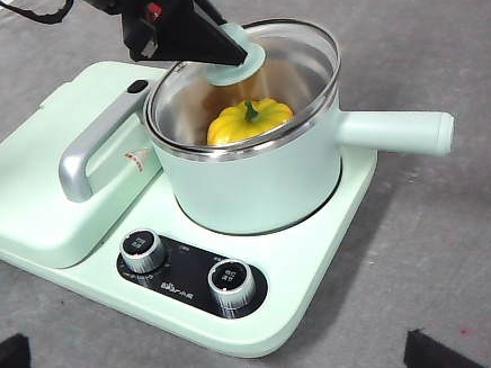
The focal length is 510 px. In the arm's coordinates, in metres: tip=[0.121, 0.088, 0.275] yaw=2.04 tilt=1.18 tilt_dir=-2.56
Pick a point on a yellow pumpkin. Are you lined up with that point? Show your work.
Yellow pumpkin: at (250, 122)
Where the gripper would land if lowered straight down: below the image
Offset right in the image ≈ -0.005 m
Offset up in the image ≈ 0.305 m
Image right, in the arm's axes = (cos(yaw), sin(yaw)) = (cos(2.04), sin(2.04)) = (-0.452, 0.892)
Image up, in the arm's axes = (-sin(yaw), cos(yaw)) = (-0.892, -0.452)
Move = offset right × image right + offset up × image up = -0.005 × (-0.452, 0.892) + 0.305 × (-0.892, -0.452) = (-0.270, -0.142) m
Goal = tip + move = (0.121, 0.088) + (-0.270, -0.142) = (-0.149, -0.054) m
Distance to move = √((-0.270)² + (-0.142)²) = 0.305 m
Lined up (within 0.02 m)? 0.305 ≥ 0.02, so no
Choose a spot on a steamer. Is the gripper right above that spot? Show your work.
Steamer: at (252, 190)
Where the gripper would land if lowered straight down: below the image
Offset right in the image ≈ -0.009 m
Offset up in the image ≈ 0.223 m
Image right, in the arm's axes = (cos(yaw), sin(yaw)) = (cos(2.04), sin(2.04)) = (-0.452, 0.892)
Image up, in the arm's axes = (-sin(yaw), cos(yaw)) = (-0.892, -0.452)
Move = offset right × image right + offset up × image up = -0.009 × (-0.452, 0.892) + 0.223 × (-0.892, -0.452) = (-0.195, -0.109) m
Goal = tip + move = (0.121, 0.088) + (-0.195, -0.109) = (-0.074, -0.021) m
Distance to move = √((-0.195)² + (-0.109)²) = 0.223 m
Lined up (within 0.02 m)? 0.223 ≥ 0.02, so no
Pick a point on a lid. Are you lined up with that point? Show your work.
Lid: at (297, 55)
Where the gripper would land if lowered straight down: below the image
Offset right in the image ≈ 0.043 m
Offset up in the image ≈ 0.336 m
Image right, in the arm's axes = (cos(yaw), sin(yaw)) = (cos(2.04), sin(2.04)) = (-0.452, 0.892)
Image up, in the arm's axes = (-sin(yaw), cos(yaw)) = (-0.892, -0.452)
Move = offset right × image right + offset up × image up = 0.043 × (-0.452, 0.892) + 0.336 × (-0.892, -0.452) = (-0.319, -0.114) m
Goal = tip + move = (0.121, 0.088) + (-0.319, -0.114) = (-0.198, -0.026) m
Distance to move = √((-0.319)² + (-0.114)²) = 0.339 m
Lined up (within 0.02 m)? 0.339 ≥ 0.02, so no
